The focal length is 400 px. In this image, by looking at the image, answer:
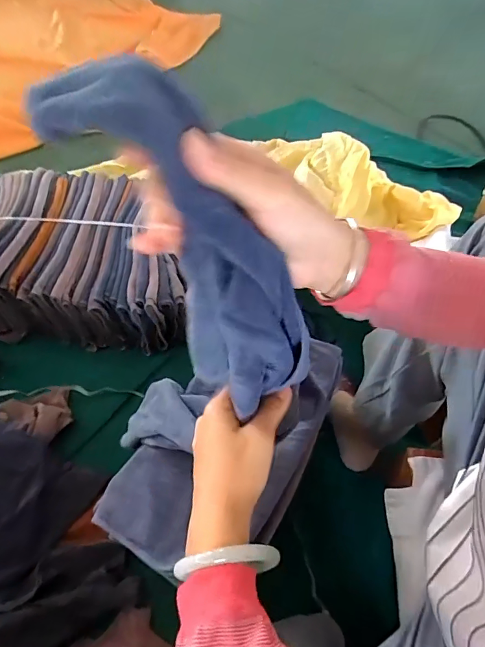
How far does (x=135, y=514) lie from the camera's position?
42.3 centimetres

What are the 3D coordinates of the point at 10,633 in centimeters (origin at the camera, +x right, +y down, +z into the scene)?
(-27.7, 37.1, 47.7)

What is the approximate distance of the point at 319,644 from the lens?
466 mm

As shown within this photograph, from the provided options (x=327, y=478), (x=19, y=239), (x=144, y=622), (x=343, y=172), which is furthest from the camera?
(x=343, y=172)

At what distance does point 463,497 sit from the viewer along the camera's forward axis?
0.365 m

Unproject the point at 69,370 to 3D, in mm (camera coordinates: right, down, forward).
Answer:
(-348, 94, 799)

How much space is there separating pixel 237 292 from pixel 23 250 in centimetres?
66.0

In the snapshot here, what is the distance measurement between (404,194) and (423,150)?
20.83 inches

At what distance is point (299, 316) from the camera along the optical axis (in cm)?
26.9

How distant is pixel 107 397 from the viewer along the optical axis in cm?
75.4

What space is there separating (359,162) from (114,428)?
745 mm

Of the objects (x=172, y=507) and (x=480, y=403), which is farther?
(x=480, y=403)

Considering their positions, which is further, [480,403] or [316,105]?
[316,105]

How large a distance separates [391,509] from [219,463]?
40.6cm

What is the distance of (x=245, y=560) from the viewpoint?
23.9cm

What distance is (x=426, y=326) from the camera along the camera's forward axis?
33.5 centimetres

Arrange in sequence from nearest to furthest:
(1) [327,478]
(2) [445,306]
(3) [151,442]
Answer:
(2) [445,306], (3) [151,442], (1) [327,478]

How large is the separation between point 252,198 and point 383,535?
0.606 metres

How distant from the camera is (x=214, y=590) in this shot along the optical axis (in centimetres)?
22.5

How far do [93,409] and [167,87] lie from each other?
65.6 centimetres

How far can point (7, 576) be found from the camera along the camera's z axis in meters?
0.530

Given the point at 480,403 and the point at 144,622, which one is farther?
the point at 144,622

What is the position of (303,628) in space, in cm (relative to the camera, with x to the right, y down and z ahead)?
(7.5, 37.5, 49.0)
